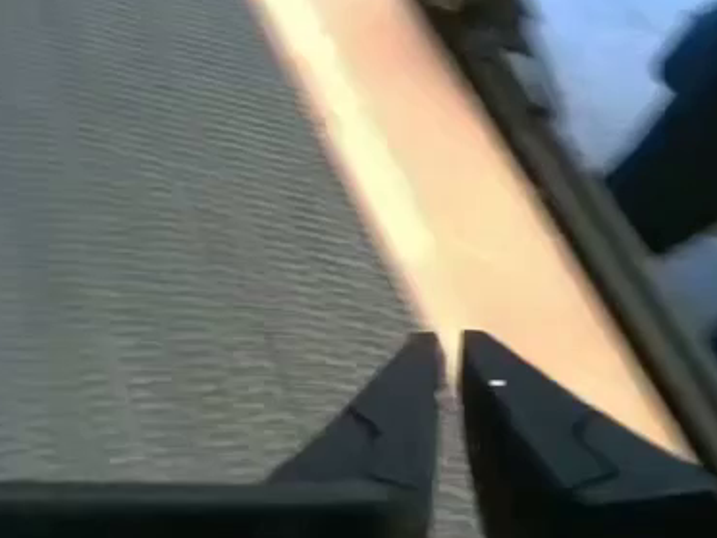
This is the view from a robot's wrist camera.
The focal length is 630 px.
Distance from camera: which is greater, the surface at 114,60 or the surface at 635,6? surface at 635,6
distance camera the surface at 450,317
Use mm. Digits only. 249
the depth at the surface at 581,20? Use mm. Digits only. 1606
